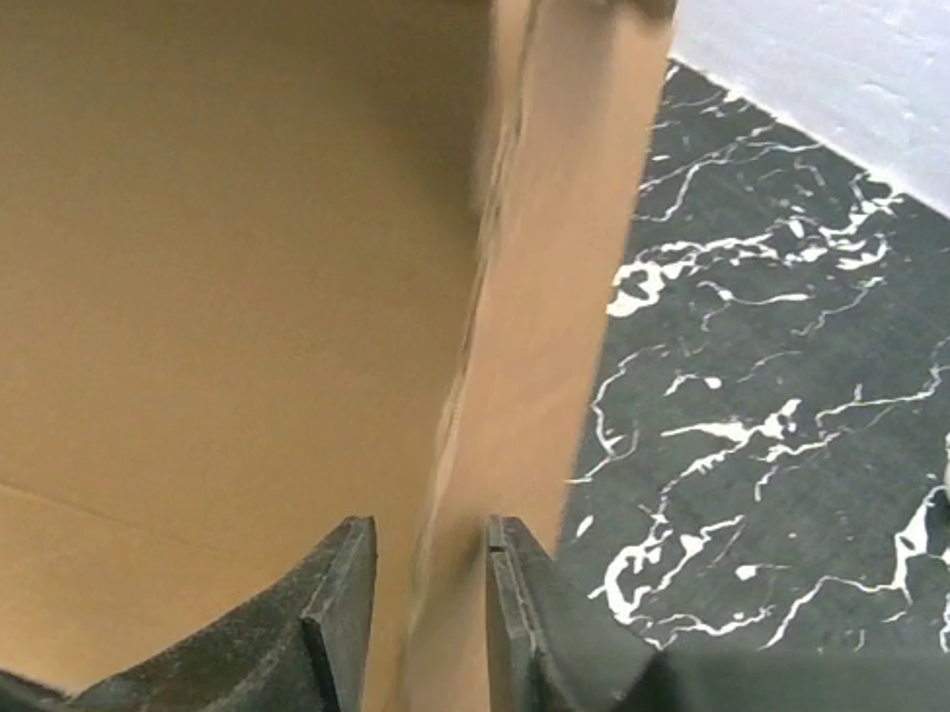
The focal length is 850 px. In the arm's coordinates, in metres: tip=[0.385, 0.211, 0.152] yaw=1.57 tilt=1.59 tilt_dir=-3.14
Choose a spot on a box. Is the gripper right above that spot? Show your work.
Box: at (143, 303)
Where the gripper would land: (425, 534)
Offset right in the picture ≈ -0.077 m
Offset up in the picture ≈ 0.093 m
Picture right, in the arm's axes = (cos(yaw), sin(yaw)) = (cos(1.57), sin(1.57)) = (0.001, 1.000)
Picture up, in the arm's axes = (-sin(yaw), cos(yaw)) = (-1.000, 0.001)
Move = offset right · picture right + offset up · picture up = -0.077 · (0.001, 1.000) + 0.093 · (-1.000, 0.001) = (-0.093, -0.077) m
Target = tip + move = (0.385, 0.211) + (-0.093, -0.077) = (0.292, 0.134) m
Length of the move = √((-0.093)² + (-0.077)²) = 0.121 m
Lined up (within 0.02 m)? 0.121 ≥ 0.02, so no
